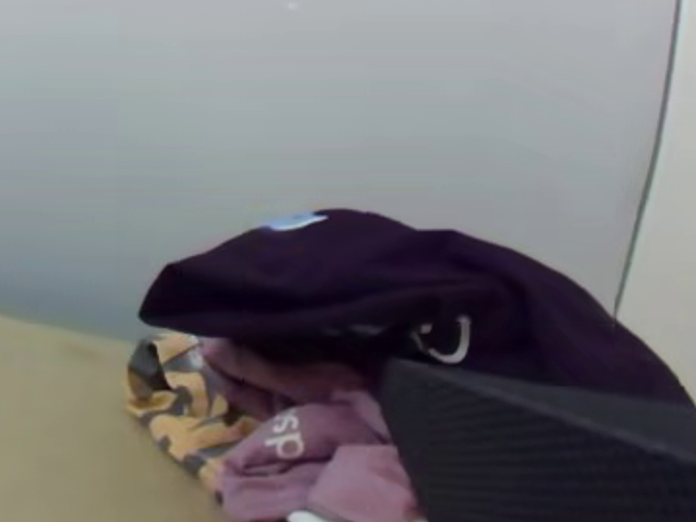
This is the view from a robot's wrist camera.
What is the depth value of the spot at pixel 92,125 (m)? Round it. About 0.55 meters.
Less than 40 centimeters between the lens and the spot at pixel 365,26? No.
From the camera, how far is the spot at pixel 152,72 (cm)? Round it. About 55 centimeters.
